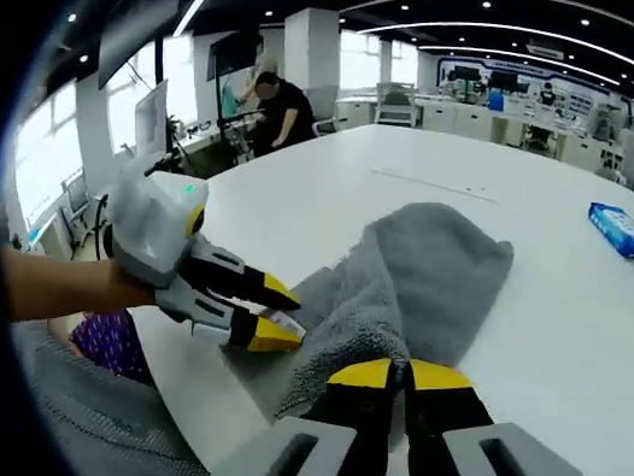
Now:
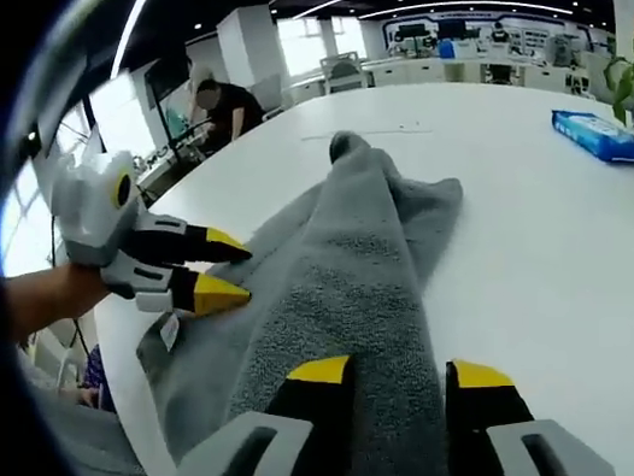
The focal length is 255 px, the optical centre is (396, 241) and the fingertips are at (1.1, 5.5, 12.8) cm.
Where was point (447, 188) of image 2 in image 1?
[503, 249]
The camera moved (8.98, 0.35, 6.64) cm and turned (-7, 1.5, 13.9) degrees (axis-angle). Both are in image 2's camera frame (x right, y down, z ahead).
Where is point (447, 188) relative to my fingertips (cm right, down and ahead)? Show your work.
Match in image 1: (503, 249)
Lens distortion: too large to triangulate
Estimated depth ≈ 23.2 cm
Right of the camera ≈ 4.8 cm
Down from the camera ≈ -5.0 cm
Offset = (right, down, depth) − fingertips = (4.8, -5.0, 23.2) − (1.1, 5.5, 12.8) = (3.7, -10.5, 10.4) cm
Between the fingers? no
